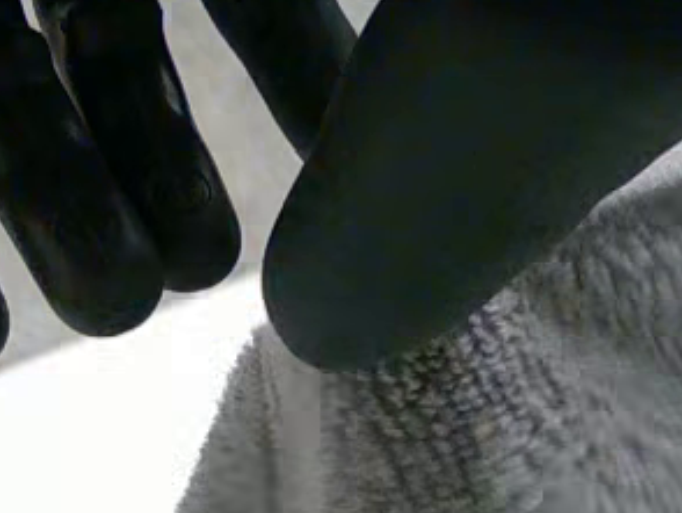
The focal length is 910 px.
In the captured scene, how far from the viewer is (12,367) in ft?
2.245

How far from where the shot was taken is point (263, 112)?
2.477ft

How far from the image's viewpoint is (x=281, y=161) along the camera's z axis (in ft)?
2.529

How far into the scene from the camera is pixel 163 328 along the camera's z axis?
28.07 inches

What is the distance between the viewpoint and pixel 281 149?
76.9cm

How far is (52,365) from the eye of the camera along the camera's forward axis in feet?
2.203

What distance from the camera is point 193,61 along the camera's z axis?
0.720 metres
